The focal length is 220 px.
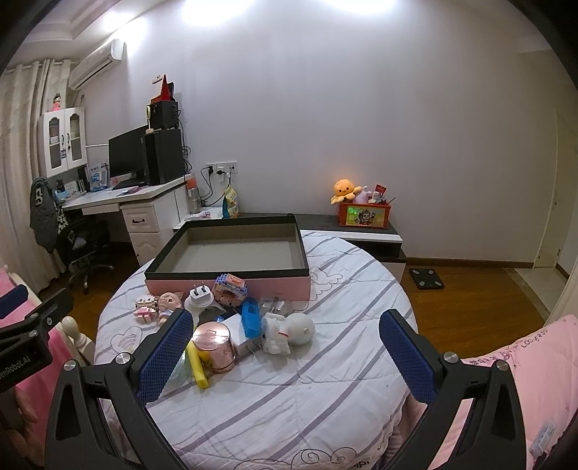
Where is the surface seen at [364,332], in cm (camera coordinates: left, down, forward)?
(-11.1, 11.8, 28.0)

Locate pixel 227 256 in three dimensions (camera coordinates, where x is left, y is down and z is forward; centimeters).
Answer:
(12.4, 2.0, 47.4)

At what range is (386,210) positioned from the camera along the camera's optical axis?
50.83 inches

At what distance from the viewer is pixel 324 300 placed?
1.147 ft

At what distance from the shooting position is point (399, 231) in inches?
61.22

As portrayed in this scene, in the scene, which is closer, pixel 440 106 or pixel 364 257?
pixel 364 257

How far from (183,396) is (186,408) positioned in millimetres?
16

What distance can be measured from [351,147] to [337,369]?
1.43 metres

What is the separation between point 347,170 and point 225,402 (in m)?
1.50

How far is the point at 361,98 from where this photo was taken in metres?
1.17

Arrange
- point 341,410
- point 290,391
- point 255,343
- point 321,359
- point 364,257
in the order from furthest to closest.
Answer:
point 364,257
point 255,343
point 321,359
point 290,391
point 341,410

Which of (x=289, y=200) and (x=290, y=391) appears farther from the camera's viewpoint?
(x=289, y=200)

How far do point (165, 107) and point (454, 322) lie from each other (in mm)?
2350

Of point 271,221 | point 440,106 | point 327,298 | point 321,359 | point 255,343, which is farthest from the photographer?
point 440,106

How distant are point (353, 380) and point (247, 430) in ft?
0.43

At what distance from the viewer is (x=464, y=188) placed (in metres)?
1.30

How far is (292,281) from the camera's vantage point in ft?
1.10

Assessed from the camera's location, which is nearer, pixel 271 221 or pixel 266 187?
pixel 271 221

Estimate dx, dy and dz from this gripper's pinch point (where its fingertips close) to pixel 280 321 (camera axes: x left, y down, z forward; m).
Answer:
(0.006, 0.051, 0.127)

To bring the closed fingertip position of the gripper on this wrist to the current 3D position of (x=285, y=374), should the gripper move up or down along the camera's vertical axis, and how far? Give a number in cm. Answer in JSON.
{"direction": "down", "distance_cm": 11.1}

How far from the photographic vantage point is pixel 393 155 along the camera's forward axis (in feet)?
4.31

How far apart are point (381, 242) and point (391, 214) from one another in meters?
0.43

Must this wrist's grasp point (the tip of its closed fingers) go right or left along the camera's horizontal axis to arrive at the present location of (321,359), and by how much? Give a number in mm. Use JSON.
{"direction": "right", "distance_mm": 45}

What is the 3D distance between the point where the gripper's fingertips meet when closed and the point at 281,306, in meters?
0.21

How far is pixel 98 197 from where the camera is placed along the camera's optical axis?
4.211 feet

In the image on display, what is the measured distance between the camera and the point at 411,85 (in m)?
1.04

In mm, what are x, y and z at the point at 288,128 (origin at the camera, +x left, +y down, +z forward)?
(-29, -797, 1336)
